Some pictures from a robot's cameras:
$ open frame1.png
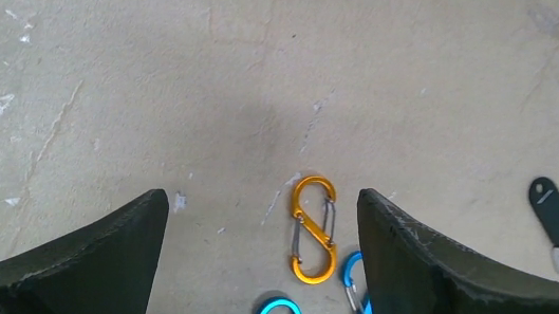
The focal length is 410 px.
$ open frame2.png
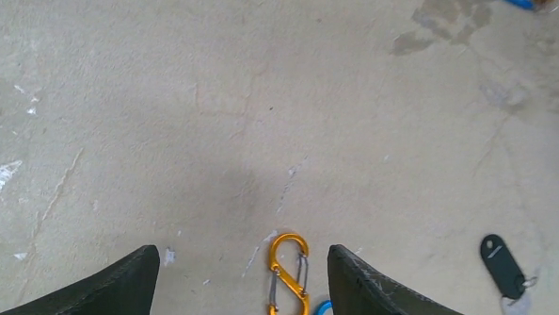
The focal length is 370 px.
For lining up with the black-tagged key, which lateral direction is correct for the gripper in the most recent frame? right
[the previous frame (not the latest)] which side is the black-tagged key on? right
